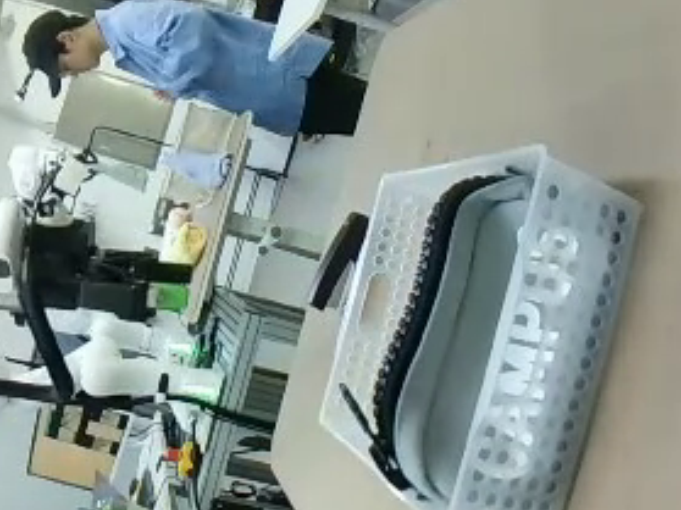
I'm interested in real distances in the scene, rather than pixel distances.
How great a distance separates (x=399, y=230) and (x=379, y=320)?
0.075 meters

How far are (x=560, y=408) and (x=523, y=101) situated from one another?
0.945ft

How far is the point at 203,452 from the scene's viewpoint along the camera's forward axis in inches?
93.91

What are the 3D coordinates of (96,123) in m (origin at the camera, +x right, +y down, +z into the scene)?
(-1.613, -0.876, 5.654)

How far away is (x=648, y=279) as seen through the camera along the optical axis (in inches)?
17.83

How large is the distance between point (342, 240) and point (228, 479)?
5.628 ft

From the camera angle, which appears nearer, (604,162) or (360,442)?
(604,162)

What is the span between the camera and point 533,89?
65.8cm

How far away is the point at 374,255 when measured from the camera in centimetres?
71.6

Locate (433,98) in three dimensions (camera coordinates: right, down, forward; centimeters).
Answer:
(9.4, -15.8, 88.2)

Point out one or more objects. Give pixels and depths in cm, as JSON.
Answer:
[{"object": "basket", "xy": [513, 359], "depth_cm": 46.5}]

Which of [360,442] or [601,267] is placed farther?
[360,442]

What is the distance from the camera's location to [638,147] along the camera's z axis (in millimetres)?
496

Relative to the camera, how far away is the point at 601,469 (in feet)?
1.471

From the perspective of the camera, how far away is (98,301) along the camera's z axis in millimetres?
873

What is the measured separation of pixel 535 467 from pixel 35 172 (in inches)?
23.21

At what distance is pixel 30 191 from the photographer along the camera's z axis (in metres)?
0.838

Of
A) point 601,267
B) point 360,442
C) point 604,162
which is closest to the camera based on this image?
point 601,267
